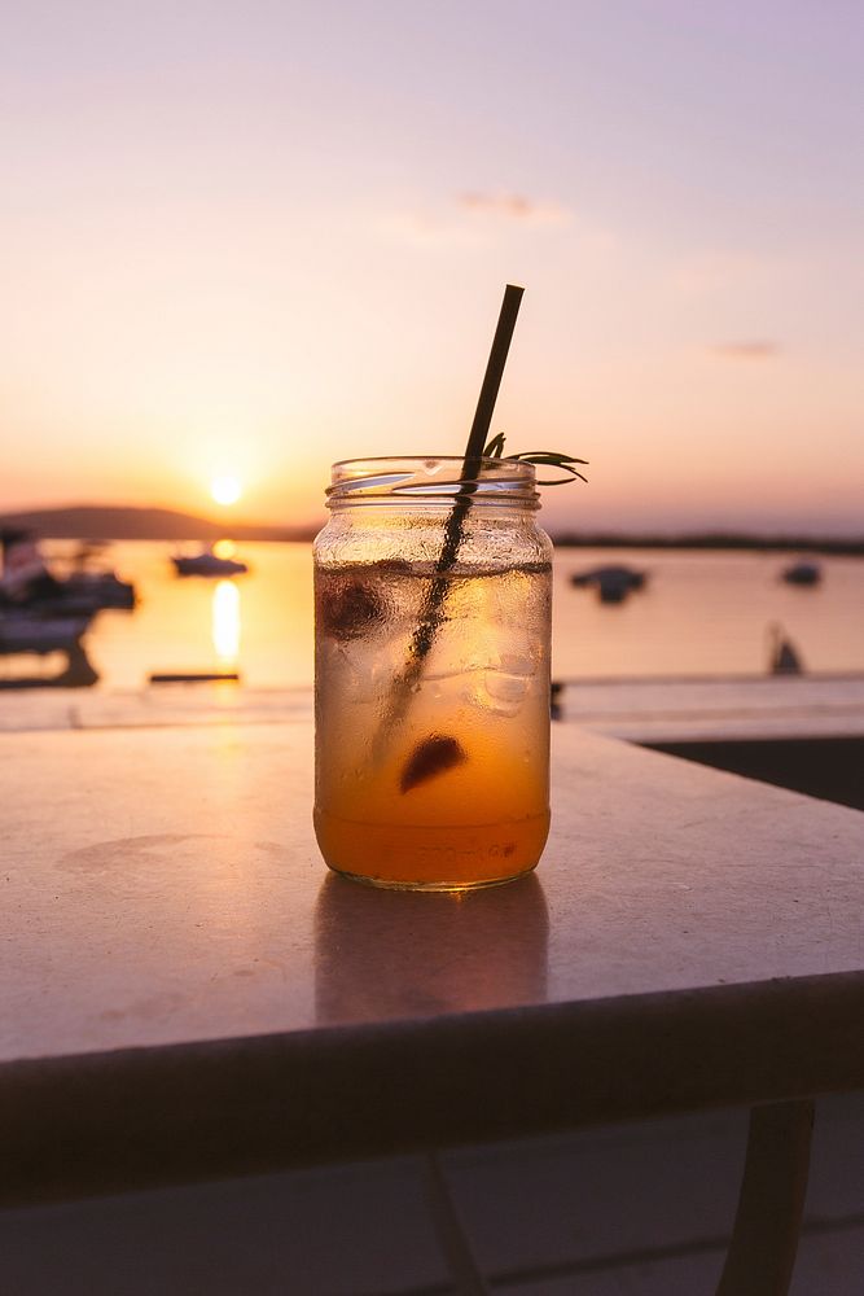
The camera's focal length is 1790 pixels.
- So how far away from us is the drinking straw in this picture?
1. 27 cm 2. 55 cm 3. 7 cm 4. 13 cm
- 2.
- So how far away from us is the glass jar near (434, 671) in this picture?
1. 9 cm 2. 30 cm 3. 17 cm 4. 55 cm
- 4.
- So how far away from us is the surface at (488, 481) in this picture?
1. 103 cm 2. 195 cm 3. 54 cm 4. 29 cm
- 3.
- So how far away from us is the herb sprig in this picture?
1. 30 cm 2. 16 cm 3. 57 cm
- 3.
- So how far away from us is the jar rim in this picture?
1. 54 cm 2. 27 cm
- 1.
